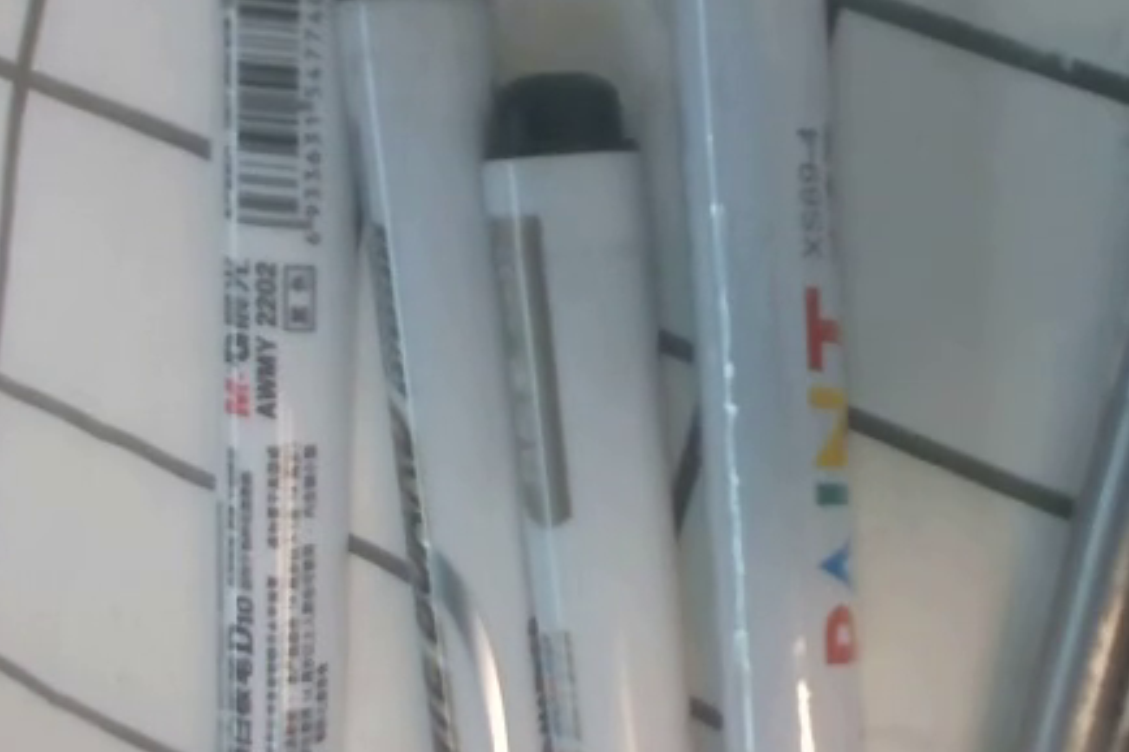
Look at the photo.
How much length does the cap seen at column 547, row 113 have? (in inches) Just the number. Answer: 0.5
